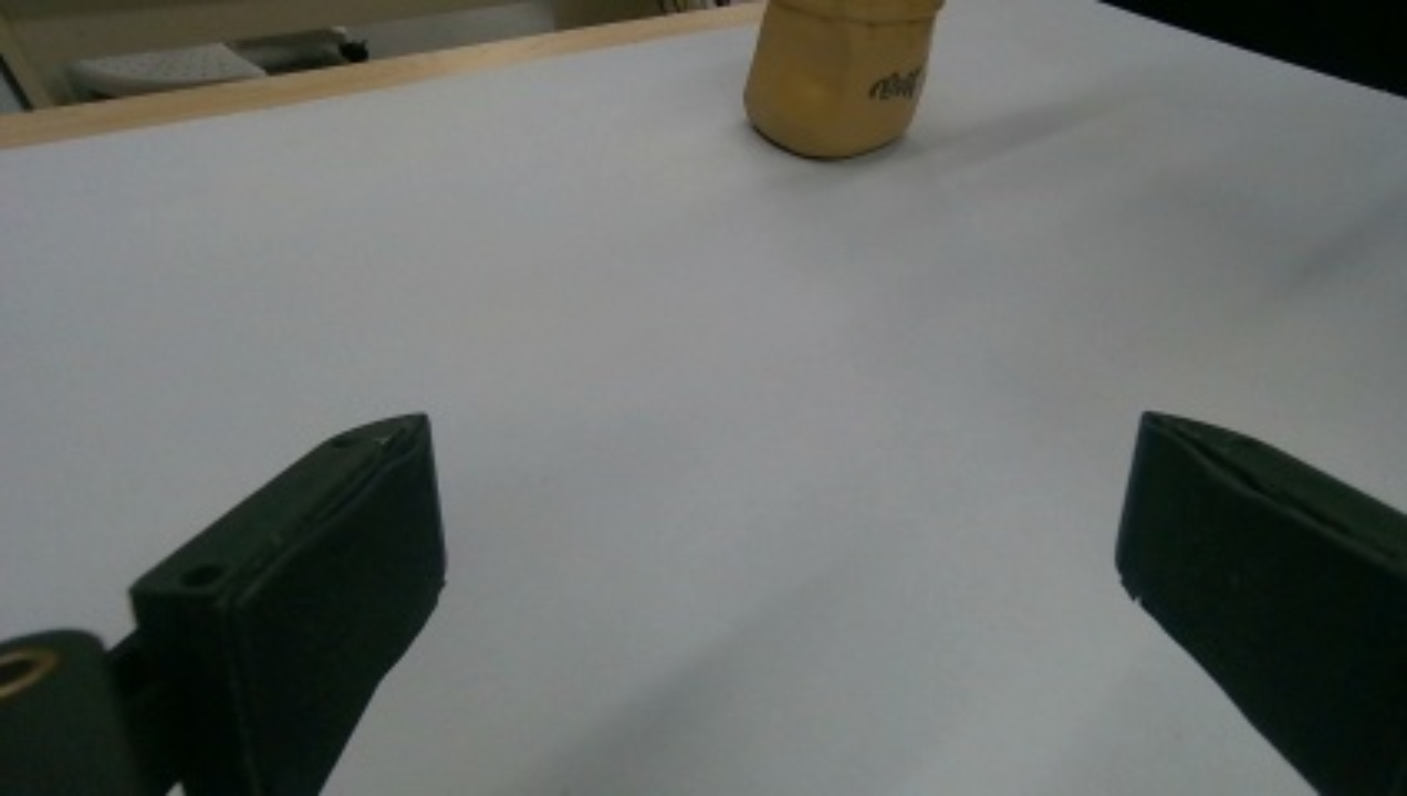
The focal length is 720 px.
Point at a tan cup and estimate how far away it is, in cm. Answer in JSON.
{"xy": [841, 48], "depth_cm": 29.9}
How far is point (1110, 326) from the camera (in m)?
0.255
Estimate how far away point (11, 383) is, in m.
0.197
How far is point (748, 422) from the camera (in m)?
0.208
